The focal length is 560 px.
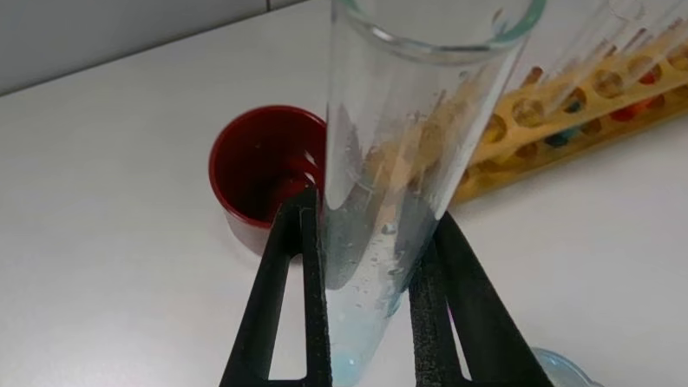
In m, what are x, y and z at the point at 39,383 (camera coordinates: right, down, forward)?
(-0.210, 0.131, 0.365)

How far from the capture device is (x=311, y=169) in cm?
41.0

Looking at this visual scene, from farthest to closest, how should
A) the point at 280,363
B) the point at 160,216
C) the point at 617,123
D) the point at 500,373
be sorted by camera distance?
the point at 617,123 > the point at 160,216 > the point at 280,363 > the point at 500,373

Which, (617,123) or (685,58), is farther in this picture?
(617,123)

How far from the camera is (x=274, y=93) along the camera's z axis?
1.513 feet

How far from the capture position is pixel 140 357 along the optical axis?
37.6cm

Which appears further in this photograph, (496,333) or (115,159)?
(115,159)

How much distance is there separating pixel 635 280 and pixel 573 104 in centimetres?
14.5

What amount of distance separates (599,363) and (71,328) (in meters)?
0.372

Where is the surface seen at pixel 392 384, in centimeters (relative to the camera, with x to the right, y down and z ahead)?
(3.3, 13.2, 38.0)

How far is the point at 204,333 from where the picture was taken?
38.5cm

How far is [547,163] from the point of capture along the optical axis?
0.443 meters

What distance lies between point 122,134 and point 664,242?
426 millimetres

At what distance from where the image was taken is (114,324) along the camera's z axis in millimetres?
383

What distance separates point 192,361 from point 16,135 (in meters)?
0.232

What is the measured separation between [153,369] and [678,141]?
1.461 feet

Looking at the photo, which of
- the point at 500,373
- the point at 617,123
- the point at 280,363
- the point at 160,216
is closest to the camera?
the point at 500,373

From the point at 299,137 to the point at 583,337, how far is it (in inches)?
9.65

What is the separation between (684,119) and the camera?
48.0 centimetres

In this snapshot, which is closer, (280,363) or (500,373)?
(500,373)

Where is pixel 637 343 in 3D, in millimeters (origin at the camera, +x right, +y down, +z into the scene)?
(208, 107, 401)

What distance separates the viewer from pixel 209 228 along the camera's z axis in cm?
41.5

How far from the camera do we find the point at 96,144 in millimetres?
435
